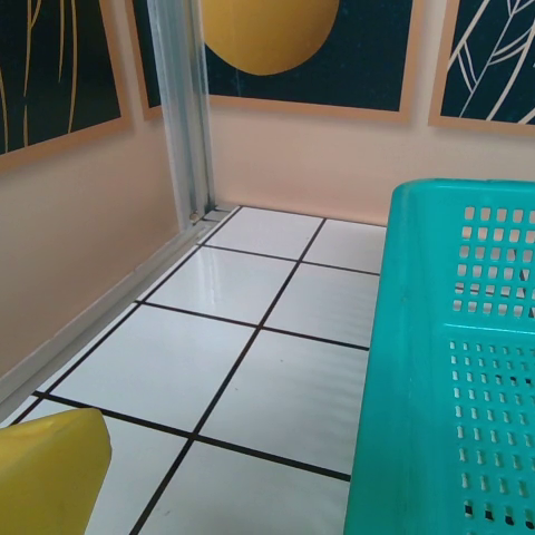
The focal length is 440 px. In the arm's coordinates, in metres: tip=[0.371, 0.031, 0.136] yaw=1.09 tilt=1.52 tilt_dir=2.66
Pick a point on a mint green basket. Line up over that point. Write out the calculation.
Mint green basket: at (527, 298)
Where the gripper would land: below the picture
Error right in the picture ≈ 0.150 m
Error up in the picture ≈ 0.198 m
Picture right, in the arm's axes = (cos(yaw), sin(yaw)) = (cos(1.09), sin(1.09)) = (0.462, 0.887)
Picture up, in the arm's axes = (-sin(yaw), cos(yaw)) = (-0.887, 0.462)
Move = error right × picture right + error up × picture up = 0.150 × (0.462, 0.887) + 0.198 × (-0.887, 0.462) = (-0.106, 0.225) m
Goal = tip + move = (0.371, 0.031) + (-0.106, 0.225) = (0.265, 0.256) m
Distance to move = √((-0.106)² + 0.225²) = 0.249 m
Lined up before moving (within 0.02 m)? 0.249 ≥ 0.02, so no
